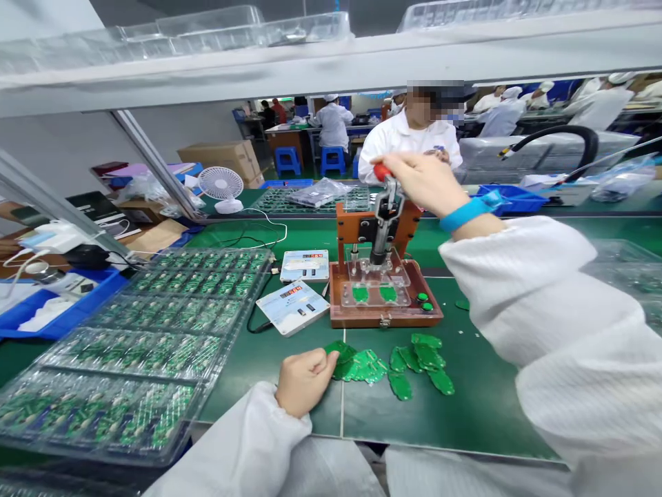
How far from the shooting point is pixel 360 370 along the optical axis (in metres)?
0.355

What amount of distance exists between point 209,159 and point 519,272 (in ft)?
7.371

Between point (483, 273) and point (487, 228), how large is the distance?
0.197 ft

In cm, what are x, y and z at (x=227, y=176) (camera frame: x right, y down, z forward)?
(-38.6, -36.1, 79.4)

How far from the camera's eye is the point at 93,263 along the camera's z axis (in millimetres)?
491

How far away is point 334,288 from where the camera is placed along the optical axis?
43.3 centimetres

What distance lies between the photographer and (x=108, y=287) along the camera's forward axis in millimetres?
498

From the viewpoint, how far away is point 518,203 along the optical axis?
0.779 meters

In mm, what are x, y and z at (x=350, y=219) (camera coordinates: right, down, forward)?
(30, -57, 327)

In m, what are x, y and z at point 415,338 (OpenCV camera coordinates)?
(0.156, 0.220, 0.404)

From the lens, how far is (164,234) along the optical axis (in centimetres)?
80.1

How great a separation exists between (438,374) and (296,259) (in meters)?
0.407

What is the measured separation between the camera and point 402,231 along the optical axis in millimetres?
344

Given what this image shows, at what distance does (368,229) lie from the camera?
341 millimetres

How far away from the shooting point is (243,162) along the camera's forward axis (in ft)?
6.395

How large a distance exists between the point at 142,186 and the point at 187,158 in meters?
1.330

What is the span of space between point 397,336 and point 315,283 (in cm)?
22.0

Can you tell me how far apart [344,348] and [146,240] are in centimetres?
83.1
